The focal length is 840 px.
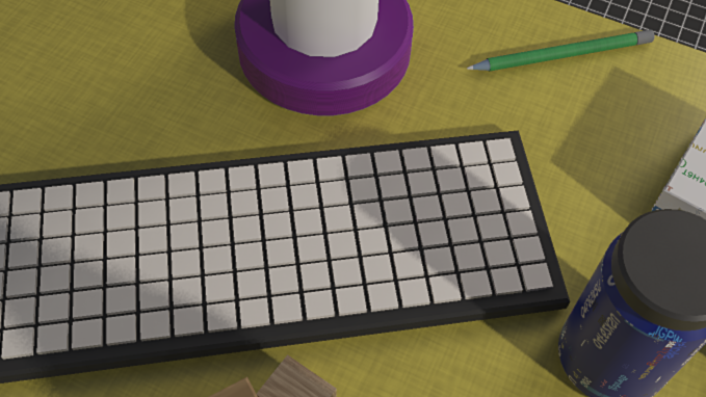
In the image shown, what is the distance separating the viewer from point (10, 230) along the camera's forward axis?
520 millimetres

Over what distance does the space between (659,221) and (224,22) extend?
36.5 cm

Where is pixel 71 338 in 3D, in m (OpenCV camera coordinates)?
(-0.161, 0.080, 0.486)

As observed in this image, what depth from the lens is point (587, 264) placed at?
0.532m

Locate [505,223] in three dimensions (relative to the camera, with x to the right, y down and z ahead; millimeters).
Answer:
(97, 16, 531)

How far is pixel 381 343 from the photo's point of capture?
50.2cm

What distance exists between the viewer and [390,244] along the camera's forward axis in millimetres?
522

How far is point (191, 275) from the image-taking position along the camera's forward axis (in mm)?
508

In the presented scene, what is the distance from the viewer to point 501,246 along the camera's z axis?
51.9cm

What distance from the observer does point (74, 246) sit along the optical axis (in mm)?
518

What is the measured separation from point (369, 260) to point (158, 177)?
146 mm

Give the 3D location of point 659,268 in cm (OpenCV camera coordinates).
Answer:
(14.5, 3.3, 39.3)

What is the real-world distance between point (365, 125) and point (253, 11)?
11.2 cm

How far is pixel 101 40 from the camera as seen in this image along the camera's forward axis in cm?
62.4

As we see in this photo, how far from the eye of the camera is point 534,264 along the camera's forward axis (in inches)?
20.18
